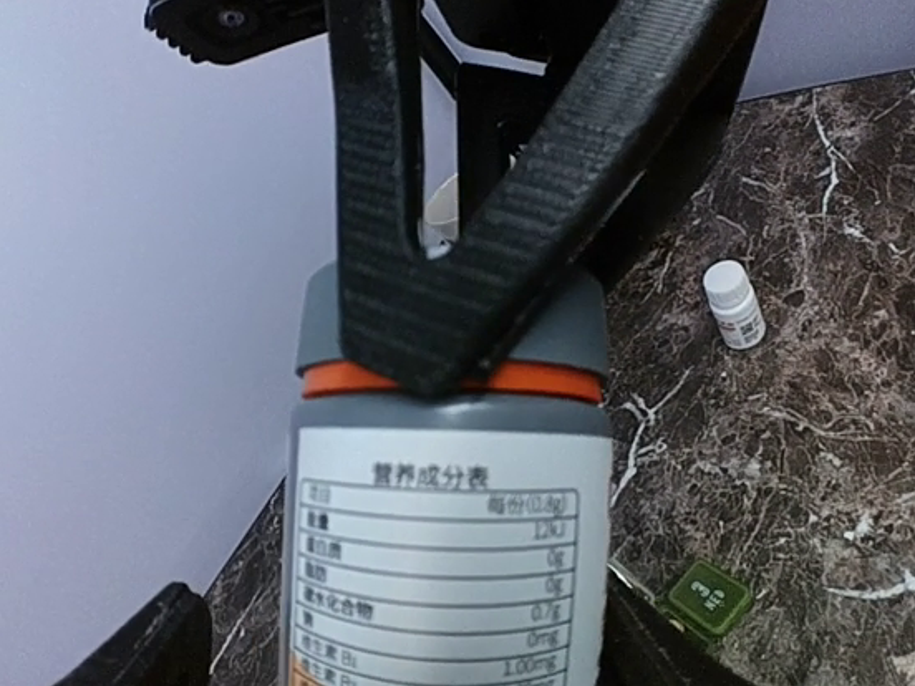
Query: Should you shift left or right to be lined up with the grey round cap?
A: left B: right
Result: B
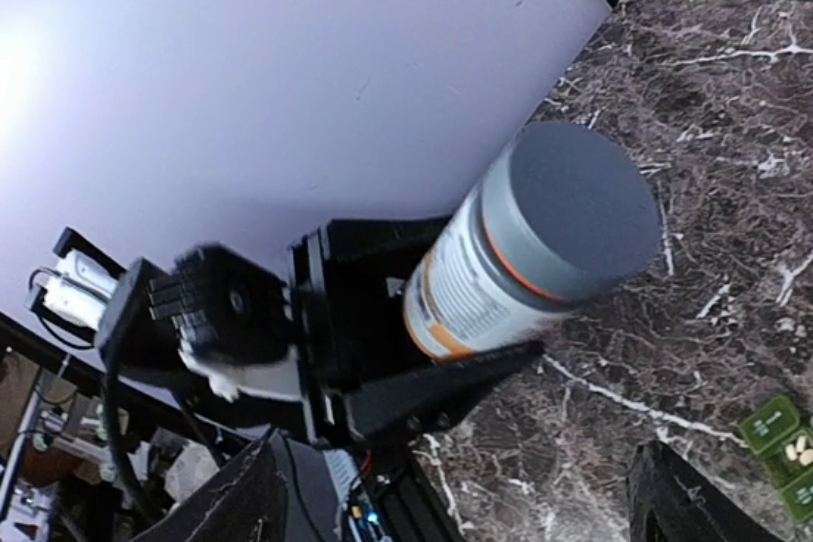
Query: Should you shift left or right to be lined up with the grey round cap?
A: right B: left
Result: A
